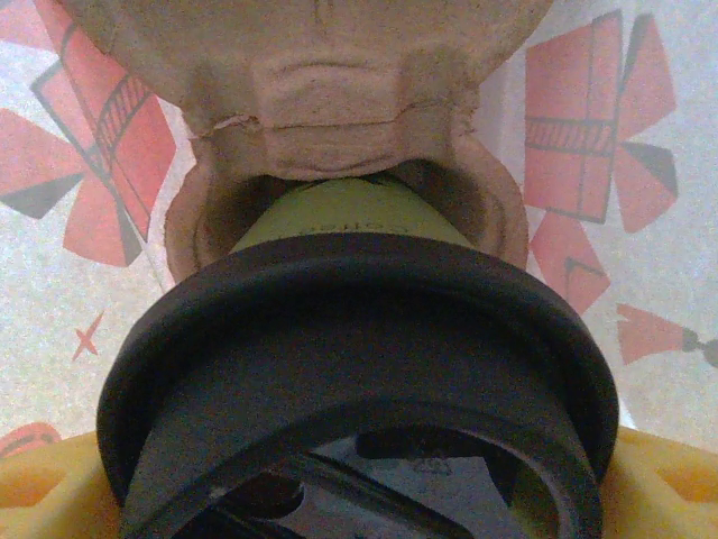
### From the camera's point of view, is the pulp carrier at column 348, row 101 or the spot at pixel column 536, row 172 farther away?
The spot at pixel column 536, row 172

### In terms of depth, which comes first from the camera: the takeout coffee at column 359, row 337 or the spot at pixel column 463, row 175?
The takeout coffee at column 359, row 337

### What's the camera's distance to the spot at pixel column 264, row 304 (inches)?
2.4 inches

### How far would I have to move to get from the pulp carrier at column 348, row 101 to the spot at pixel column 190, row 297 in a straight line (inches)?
2.6 inches

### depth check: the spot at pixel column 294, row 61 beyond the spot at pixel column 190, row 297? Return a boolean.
True

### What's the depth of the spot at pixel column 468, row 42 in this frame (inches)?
4.0 inches

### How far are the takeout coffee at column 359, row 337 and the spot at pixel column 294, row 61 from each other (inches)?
2.8 inches

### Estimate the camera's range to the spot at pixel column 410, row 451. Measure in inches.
2.9 inches

